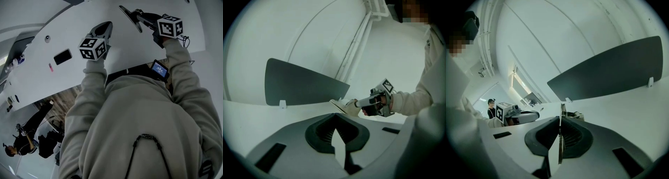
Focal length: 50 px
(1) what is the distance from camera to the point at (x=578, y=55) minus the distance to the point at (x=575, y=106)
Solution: about -0.073 meters
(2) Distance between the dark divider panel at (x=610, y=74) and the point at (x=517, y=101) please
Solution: about 3.155 meters
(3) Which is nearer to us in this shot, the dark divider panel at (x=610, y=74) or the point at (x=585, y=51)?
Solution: the dark divider panel at (x=610, y=74)
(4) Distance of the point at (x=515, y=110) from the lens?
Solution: about 0.206 meters
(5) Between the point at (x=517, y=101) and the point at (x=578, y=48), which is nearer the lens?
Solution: the point at (x=578, y=48)
